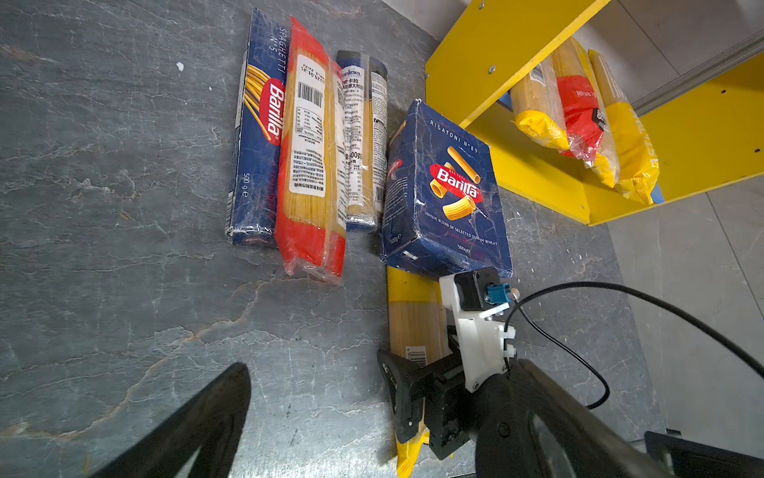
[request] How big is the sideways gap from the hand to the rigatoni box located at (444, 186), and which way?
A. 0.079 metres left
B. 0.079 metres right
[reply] B.
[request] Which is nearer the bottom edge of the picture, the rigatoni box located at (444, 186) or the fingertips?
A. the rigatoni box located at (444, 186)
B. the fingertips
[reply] B.
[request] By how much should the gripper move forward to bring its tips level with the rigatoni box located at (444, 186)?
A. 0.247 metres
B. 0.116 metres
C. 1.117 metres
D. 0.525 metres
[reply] A.
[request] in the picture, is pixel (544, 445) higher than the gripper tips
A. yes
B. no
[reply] B.
